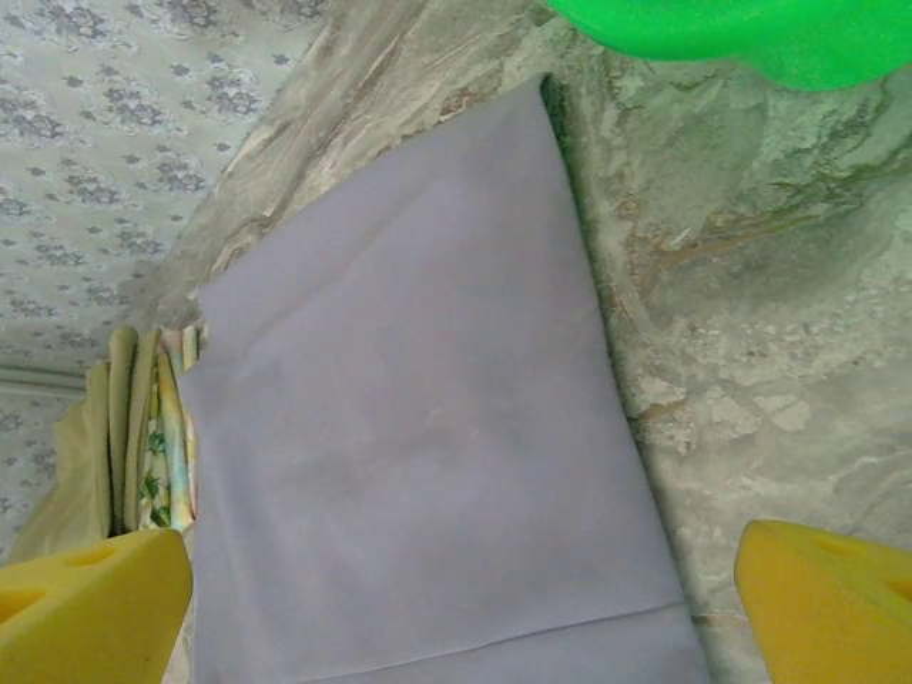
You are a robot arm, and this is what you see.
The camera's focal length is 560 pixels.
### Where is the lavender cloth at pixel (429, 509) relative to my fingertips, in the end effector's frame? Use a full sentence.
The hand-frame displacement from the fingertips to the lavender cloth at pixel (429, 509) is 1.5 cm to the left, 12.6 cm down and 15.1 cm forward.

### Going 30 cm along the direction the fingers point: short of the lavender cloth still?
no

